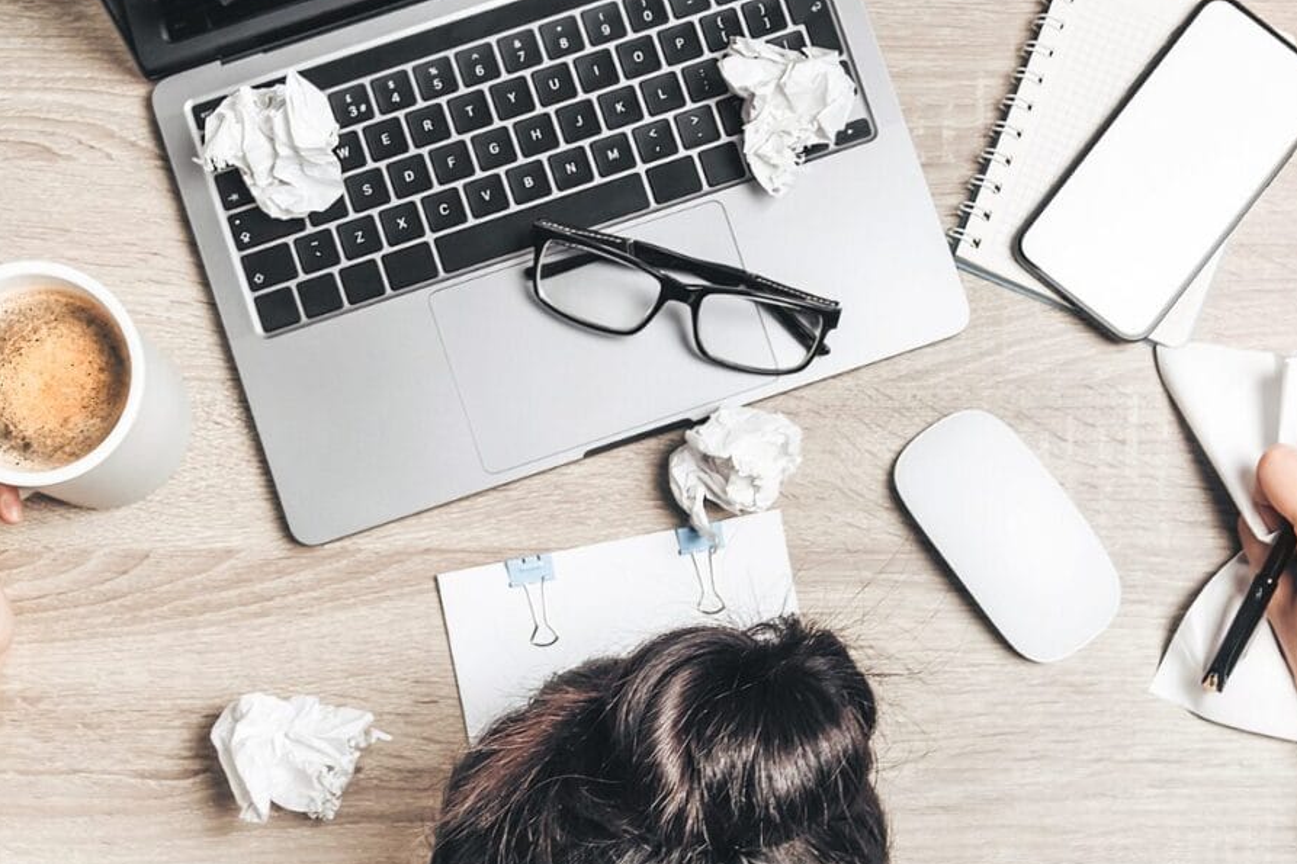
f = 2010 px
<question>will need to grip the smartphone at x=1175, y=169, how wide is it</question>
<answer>6.8 cm</answer>
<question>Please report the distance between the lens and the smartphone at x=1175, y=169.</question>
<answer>83.5 cm</answer>
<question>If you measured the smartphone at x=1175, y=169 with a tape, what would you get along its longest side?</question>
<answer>14.0 cm</answer>
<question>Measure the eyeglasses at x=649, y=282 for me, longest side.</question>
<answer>12.2 cm</answer>
